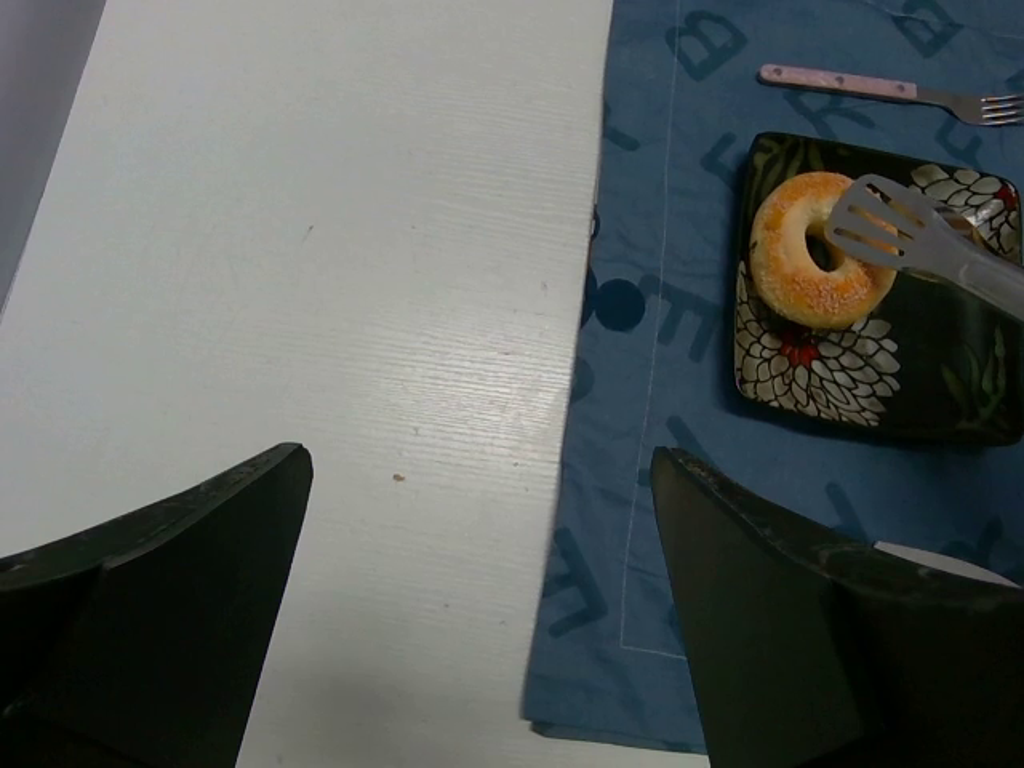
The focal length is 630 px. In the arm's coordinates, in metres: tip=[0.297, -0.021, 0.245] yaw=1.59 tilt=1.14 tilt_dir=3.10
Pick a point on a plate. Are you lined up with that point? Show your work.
Plate: pixel (925, 368)
Where the gripper would land if lowered vertically: (442, 513)
Offset right in the image ≈ 0.314 m
Offset up in the image ≈ 0.095 m
Image right, in the arm's axes = (cos(yaw), sin(yaw)) = (cos(1.59), sin(1.59)) = (-0.019, 1.000)
Image up, in the arm's axes = (-sin(yaw), cos(yaw)) = (-1.000, -0.019)
Move = offset right × image right + offset up × image up = 0.314 × (-0.019, 1.000) + 0.095 × (-1.000, -0.019) = (-0.101, 0.312) m
Target = tip + move = (0.297, -0.021) + (-0.101, 0.312) = (0.196, 0.291) m
Distance to move = √((-0.101)² + 0.312²) = 0.328 m
Lined up (within 0.02 m)? 0.328 ≥ 0.02, so no
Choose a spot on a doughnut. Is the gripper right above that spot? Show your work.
Doughnut: pixel (812, 296)
Where the gripper would land if lowered vertically: (442, 513)
Offset right in the image ≈ 0.217 m
Offset up in the image ≈ 0.128 m
Image right, in the arm's axes = (cos(yaw), sin(yaw)) = (cos(1.59), sin(1.59)) = (-0.019, 1.000)
Image up, in the arm's axes = (-sin(yaw), cos(yaw)) = (-1.000, -0.019)
Move = offset right × image right + offset up × image up = 0.217 × (-0.019, 1.000) + 0.128 × (-1.000, -0.019) = (-0.132, 0.215) m
Target = tip + move = (0.297, -0.021) + (-0.132, 0.215) = (0.165, 0.194) m
Distance to move = √((-0.132)² + 0.215²) = 0.252 m
Lined up (within 0.02 m)? 0.252 ≥ 0.02, so no
